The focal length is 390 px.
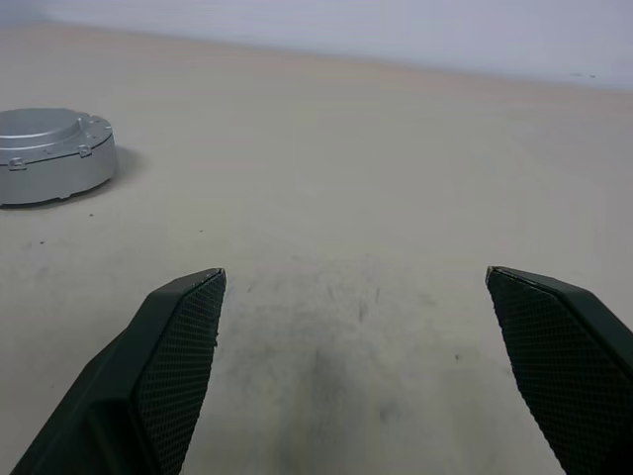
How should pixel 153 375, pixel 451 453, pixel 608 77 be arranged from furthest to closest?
pixel 608 77 > pixel 451 453 > pixel 153 375

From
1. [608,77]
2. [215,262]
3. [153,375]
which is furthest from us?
[608,77]

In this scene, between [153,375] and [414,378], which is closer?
[153,375]

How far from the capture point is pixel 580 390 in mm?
68

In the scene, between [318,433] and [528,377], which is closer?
[528,377]

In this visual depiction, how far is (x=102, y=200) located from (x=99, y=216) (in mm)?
16

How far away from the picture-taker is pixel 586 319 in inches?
2.73

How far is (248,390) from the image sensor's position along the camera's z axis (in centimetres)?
13.5

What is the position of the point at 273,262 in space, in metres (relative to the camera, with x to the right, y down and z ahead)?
(-0.018, 0.012, 0.189)

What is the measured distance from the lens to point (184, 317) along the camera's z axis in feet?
0.249

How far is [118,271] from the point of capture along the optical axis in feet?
0.571

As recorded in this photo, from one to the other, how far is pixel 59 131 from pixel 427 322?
219 millimetres

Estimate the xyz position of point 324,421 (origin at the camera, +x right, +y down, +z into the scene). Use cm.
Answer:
(0.4, 6.1, 12.9)

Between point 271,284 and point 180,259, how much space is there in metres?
0.045

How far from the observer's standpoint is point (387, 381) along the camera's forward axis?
14.2 centimetres

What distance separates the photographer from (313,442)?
123mm

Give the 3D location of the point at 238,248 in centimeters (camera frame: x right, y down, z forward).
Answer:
(-3.6, 0.6, 19.4)

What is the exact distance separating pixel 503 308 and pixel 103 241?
0.581 ft

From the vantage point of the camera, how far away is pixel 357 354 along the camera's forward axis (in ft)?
0.495

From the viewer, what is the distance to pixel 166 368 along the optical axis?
0.221 ft

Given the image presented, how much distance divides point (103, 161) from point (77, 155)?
15 mm

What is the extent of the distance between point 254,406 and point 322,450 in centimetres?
2.7

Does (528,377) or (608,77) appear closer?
(528,377)
